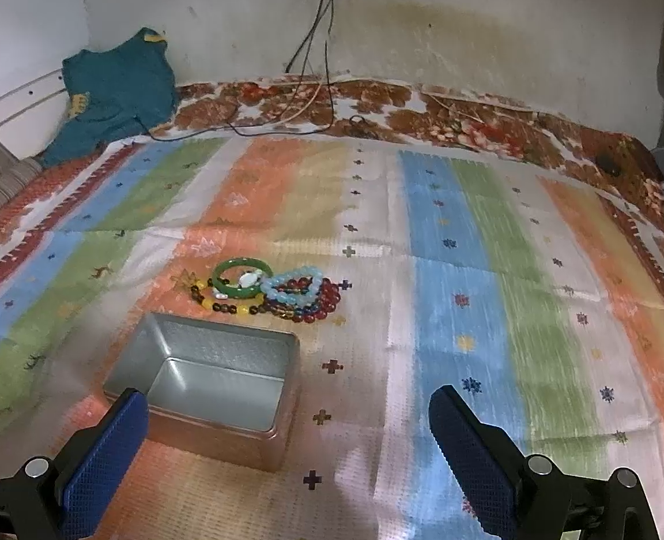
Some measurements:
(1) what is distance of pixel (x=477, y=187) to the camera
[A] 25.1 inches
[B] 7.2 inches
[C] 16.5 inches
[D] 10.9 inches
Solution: A
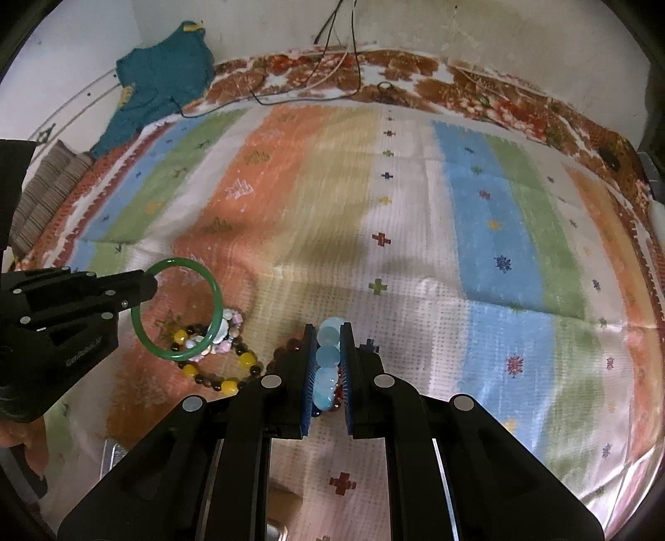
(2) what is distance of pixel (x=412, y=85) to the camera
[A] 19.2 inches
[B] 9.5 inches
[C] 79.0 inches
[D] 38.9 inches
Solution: A
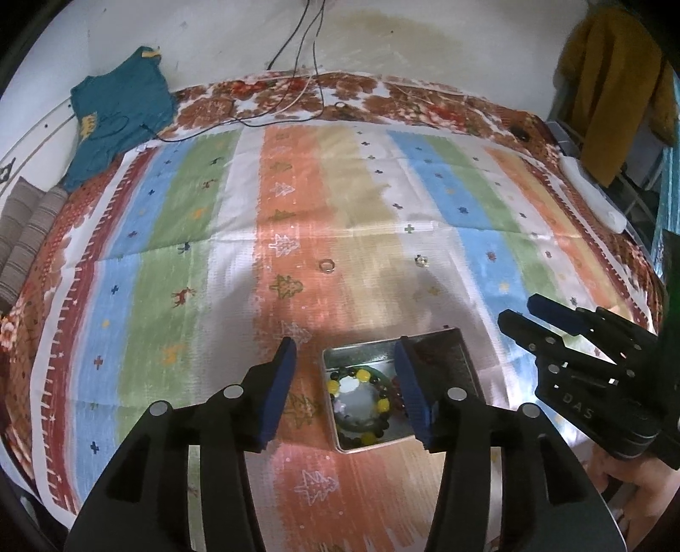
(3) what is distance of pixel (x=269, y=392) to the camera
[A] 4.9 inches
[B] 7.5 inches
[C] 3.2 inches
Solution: C
